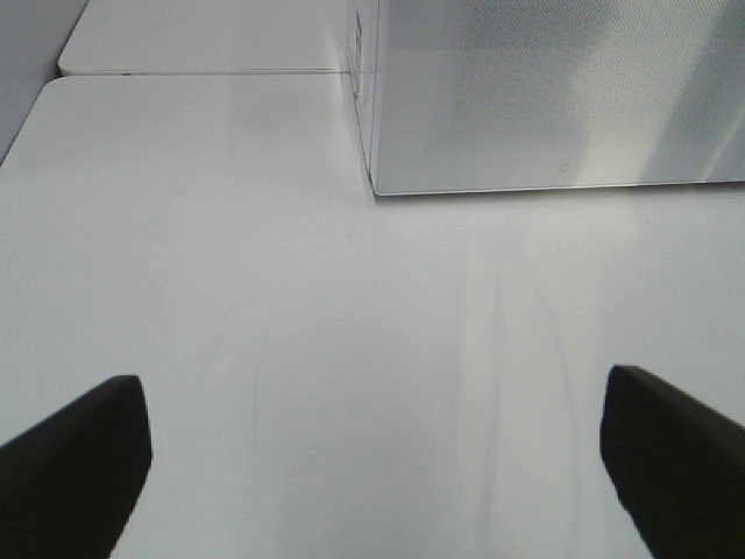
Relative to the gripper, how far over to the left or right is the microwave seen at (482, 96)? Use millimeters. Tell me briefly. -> From here, 95 millimetres right.
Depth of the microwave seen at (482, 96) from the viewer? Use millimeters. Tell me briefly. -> Somewhere near 461 millimetres.
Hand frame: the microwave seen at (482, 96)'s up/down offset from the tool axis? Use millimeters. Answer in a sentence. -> Offset is 27 millimetres up.
